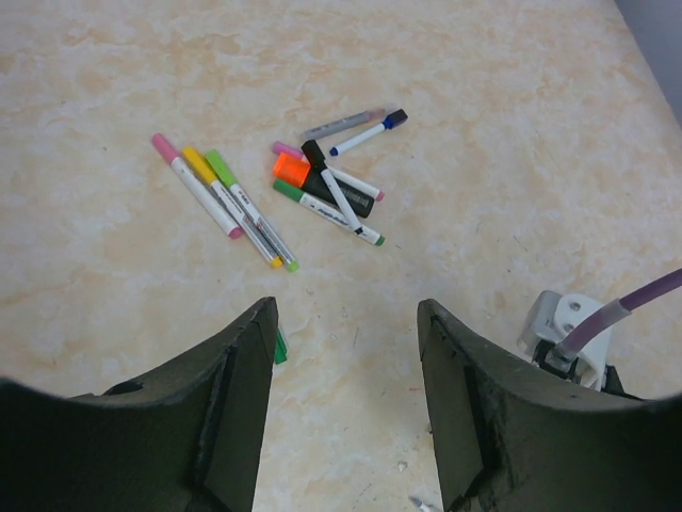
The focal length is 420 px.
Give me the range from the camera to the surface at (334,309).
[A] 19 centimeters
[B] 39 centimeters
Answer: B
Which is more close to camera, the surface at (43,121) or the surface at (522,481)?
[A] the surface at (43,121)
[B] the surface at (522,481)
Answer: B
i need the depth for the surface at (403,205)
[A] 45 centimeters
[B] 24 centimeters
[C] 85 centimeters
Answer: A
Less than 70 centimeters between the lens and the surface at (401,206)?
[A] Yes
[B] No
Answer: A
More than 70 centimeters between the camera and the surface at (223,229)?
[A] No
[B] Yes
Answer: A
